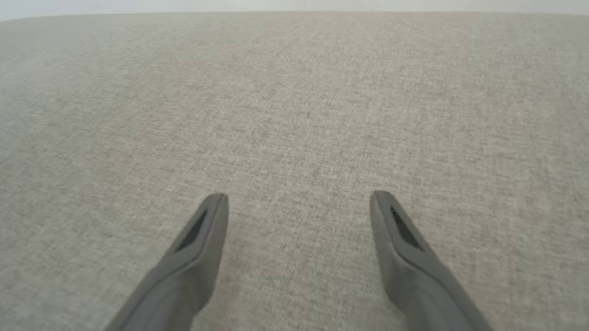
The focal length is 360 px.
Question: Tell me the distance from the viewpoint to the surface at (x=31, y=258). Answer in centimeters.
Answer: 11.5cm

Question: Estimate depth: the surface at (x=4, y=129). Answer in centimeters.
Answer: 18.9cm

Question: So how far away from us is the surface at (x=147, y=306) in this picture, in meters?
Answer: 0.073m

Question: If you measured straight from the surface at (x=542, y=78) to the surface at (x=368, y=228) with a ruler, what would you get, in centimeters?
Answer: 11.3cm

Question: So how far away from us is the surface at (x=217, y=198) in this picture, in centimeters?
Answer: 10.6cm

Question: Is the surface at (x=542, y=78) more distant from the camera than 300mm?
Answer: no

